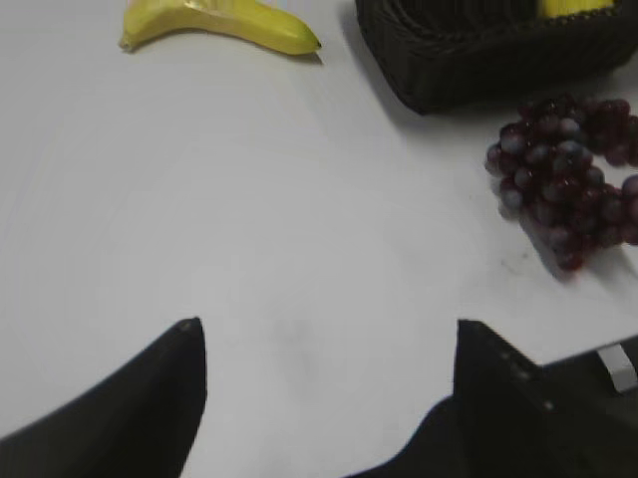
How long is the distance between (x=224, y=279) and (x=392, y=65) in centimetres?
22.7

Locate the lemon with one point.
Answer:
[573,9]

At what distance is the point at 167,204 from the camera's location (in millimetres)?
362

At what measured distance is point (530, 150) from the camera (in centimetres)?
36.2

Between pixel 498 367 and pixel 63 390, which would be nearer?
pixel 498 367

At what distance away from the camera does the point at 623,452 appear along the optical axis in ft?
0.22

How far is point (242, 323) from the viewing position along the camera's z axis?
320 millimetres

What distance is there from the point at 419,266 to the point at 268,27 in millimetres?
249

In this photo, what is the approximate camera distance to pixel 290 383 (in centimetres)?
30.3

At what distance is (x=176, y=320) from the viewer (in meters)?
0.32

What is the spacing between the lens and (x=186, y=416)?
0.348ft

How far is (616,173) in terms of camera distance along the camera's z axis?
0.41 meters

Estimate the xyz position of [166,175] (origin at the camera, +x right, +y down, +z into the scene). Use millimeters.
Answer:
(-116, -36, 375)

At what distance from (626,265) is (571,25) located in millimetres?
184

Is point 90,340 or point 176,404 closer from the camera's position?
point 176,404

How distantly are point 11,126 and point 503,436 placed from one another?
42.3 centimetres

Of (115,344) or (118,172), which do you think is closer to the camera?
(115,344)

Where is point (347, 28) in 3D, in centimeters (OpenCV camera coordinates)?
(2.8, -18.9, 48.0)
